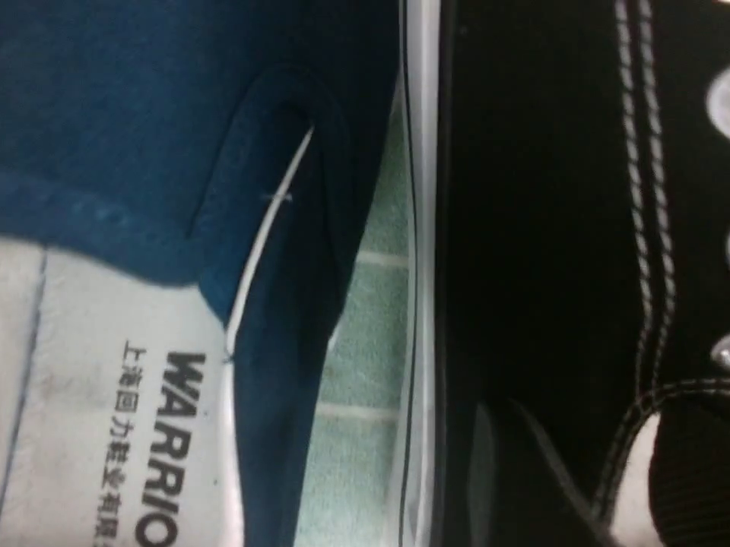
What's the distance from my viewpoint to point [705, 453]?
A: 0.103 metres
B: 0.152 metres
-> A
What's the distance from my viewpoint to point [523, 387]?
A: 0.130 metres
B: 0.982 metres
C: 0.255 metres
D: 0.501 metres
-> A
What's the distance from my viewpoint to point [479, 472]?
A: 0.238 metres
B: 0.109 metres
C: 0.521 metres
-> B
